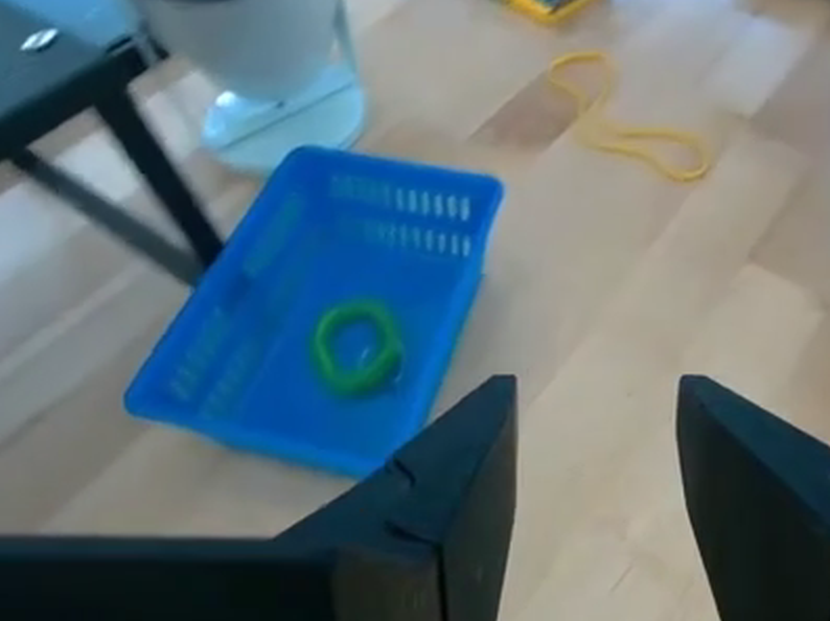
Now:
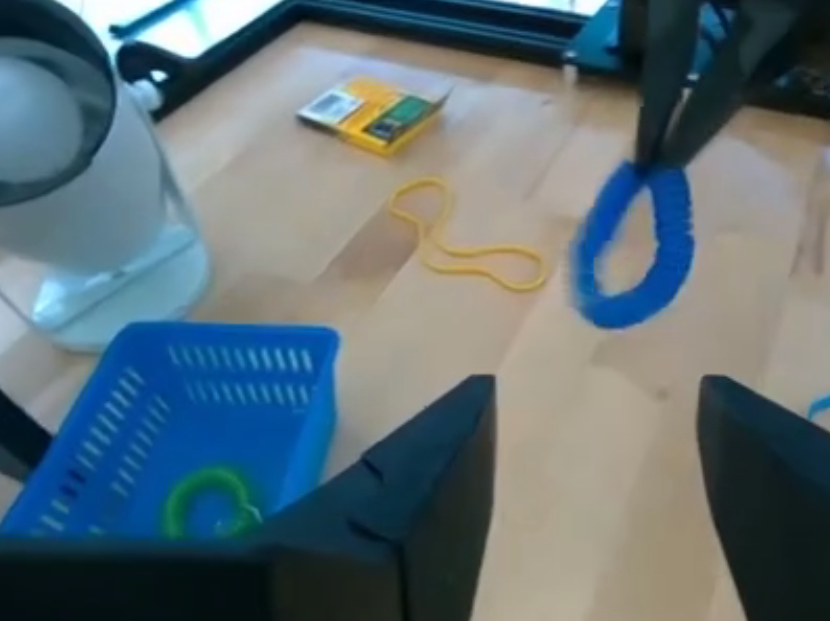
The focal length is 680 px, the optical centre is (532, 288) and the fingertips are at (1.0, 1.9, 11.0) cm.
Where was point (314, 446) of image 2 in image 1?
[468, 295]
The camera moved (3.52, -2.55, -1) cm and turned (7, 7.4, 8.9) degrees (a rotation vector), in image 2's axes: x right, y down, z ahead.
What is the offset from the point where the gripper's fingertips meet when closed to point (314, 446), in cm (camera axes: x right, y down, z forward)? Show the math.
Same point in image 1: (468, 295)
Lens distortion: small
With the camera's turn undone = (468, 295) rotated by (-7, -7.4, -8.9) degrees = (385, 397)
Shift in x = 385 - 314 = 71 px
Pixels from centre = 385 - 532 = -147 px
Depth = (focal length * move right - pixels from centre * move ahead) / shift = (680 * 3.52 - (-147) * (-1)) / 71 = (2393.6 - 147) / 71 = 2246.6 / 71 = 31.6 cm
Right of the camera = (x - centre x) * depth / focal length = (314 - 532) * 31.6 / 680 = -10.1 cm
Down from the camera = (y - centre y) * depth / focal length = (446 - 288) * 31.6 / 680 = 7.3 cm
From the fingertips = (right, down, depth) - fingertips = (-10.1, 7.3, 31.6) - (1.0, 1.9, 11.0) = (-11.1, 5.4, 20.6) cm
Between the fingers? no
